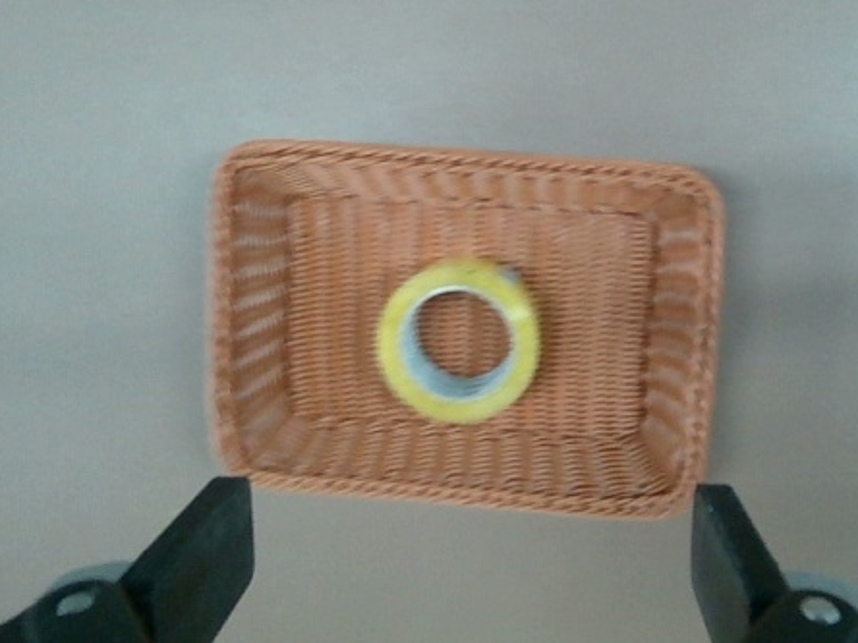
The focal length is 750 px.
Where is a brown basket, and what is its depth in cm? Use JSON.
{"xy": [325, 224], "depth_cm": 56.3}
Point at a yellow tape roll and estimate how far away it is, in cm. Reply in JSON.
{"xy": [445, 396], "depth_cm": 53.1}
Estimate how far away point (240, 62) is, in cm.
55.6
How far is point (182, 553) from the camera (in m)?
0.121
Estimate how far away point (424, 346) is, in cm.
57.1
